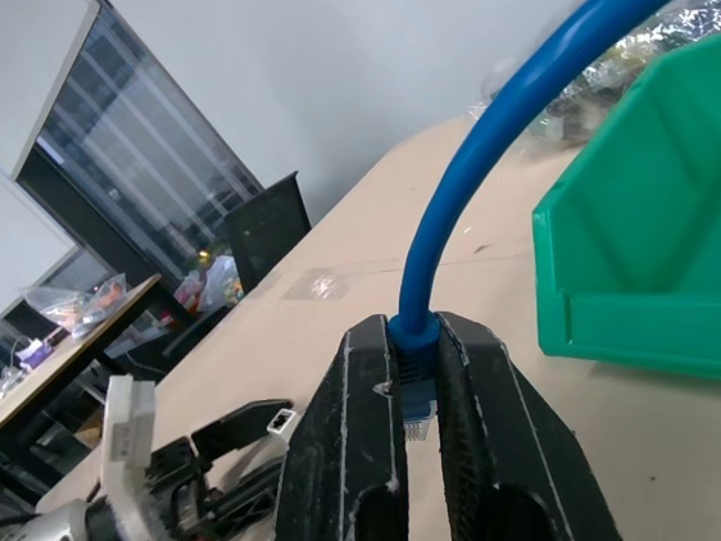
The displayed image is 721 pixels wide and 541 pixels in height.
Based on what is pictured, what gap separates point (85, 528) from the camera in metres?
0.289

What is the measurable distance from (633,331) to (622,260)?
0.180 ft

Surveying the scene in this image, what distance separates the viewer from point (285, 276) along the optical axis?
0.691 meters

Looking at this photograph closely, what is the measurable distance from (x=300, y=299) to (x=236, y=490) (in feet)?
0.993

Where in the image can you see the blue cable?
(498,137)

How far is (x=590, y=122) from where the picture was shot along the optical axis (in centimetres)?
40.7

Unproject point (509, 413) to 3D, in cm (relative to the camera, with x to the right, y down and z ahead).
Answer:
(2.0, 1.9, 6.6)

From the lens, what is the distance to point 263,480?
29.6cm

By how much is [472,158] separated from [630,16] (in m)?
0.024

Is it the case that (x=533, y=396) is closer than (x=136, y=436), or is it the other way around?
(x=533, y=396)

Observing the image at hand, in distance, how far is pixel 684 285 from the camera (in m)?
0.236

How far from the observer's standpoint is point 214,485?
0.375 metres

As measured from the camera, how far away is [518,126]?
6.6cm

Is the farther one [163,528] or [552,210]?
[163,528]

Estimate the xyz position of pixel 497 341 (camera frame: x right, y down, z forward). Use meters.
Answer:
(0.022, 0.012, 0.082)

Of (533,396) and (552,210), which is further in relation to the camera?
(552,210)

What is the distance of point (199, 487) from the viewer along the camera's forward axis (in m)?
0.298
